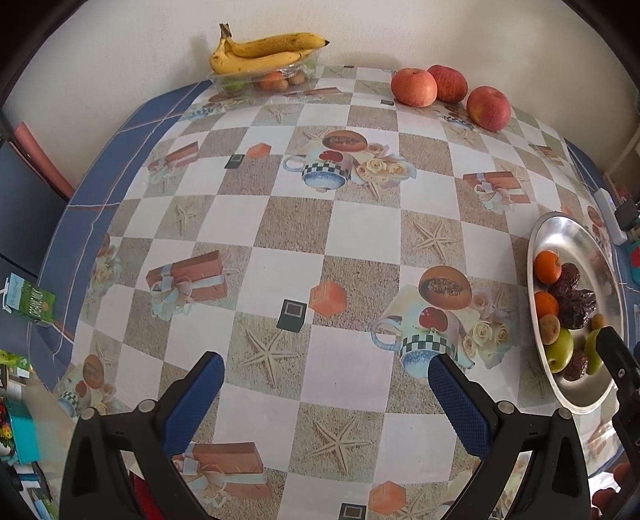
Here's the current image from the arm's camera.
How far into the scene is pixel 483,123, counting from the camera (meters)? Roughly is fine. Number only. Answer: 0.26
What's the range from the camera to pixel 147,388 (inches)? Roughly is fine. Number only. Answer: 7
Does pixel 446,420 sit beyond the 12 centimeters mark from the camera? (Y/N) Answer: Y
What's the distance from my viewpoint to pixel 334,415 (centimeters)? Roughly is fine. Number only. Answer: 16
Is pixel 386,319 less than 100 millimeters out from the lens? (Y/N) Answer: N
